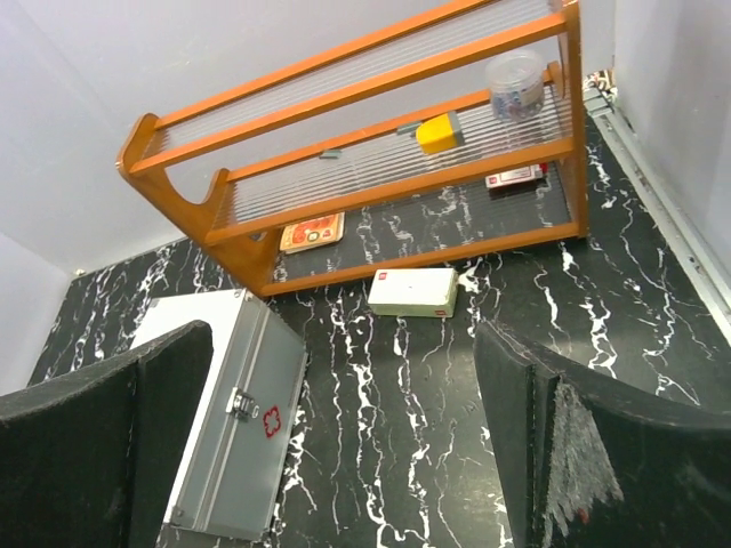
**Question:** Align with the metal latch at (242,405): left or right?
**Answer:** Looks like left.

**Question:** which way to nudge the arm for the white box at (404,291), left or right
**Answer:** Easy: right.

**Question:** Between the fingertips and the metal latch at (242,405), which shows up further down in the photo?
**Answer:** In the photo, the metal latch at (242,405) appears further down.

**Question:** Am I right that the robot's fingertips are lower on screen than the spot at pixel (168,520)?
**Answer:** No.

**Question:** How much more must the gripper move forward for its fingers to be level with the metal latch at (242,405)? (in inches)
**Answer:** Looks like 4.6 in.

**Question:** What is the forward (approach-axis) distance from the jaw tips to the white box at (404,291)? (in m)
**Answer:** The white box at (404,291): 0.279 m.

